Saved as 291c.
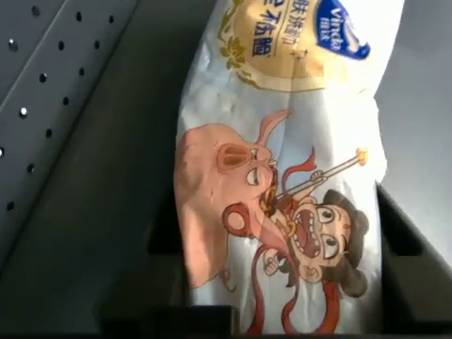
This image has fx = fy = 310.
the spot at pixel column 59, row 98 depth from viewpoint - 199 millimetres
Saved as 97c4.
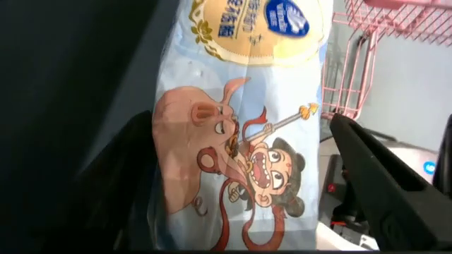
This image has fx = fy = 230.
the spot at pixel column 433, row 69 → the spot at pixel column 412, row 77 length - 106 millimetres
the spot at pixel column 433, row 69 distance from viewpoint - 1083 millimetres
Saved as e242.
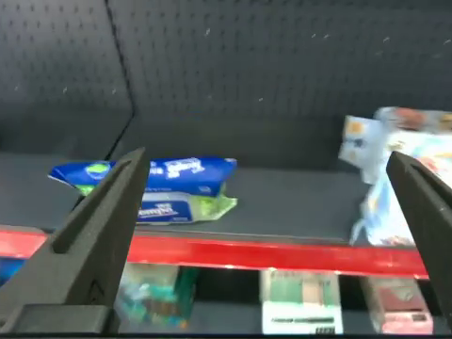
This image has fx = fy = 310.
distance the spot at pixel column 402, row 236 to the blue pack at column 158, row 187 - 282 millimetres
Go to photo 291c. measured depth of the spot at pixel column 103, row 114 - 213 millimetres
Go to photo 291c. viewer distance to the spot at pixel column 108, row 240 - 188 millimetres
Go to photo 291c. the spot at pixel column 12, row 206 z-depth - 186 millimetres
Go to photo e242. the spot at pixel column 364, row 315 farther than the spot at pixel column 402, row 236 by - 336 millimetres
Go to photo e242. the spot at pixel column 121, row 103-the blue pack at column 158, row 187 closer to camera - the blue pack at column 158, row 187
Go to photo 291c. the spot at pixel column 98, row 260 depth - 185 millimetres
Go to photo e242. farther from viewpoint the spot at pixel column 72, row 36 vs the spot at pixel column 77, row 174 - the spot at pixel column 72, row 36
